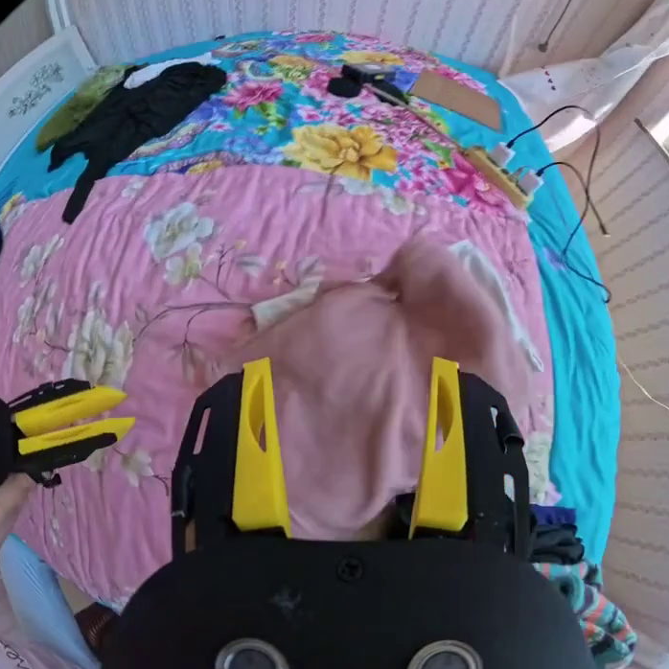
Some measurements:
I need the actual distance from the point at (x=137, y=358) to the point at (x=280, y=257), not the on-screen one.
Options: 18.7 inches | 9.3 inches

9.3 inches

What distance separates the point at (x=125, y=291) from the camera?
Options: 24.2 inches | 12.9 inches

12.9 inches

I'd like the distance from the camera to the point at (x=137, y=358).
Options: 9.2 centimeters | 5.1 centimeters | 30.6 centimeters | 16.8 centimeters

30.6 centimeters

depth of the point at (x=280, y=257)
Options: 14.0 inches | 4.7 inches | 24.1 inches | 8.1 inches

14.0 inches

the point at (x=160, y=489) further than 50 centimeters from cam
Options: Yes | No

No

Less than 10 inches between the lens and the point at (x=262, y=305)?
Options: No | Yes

No

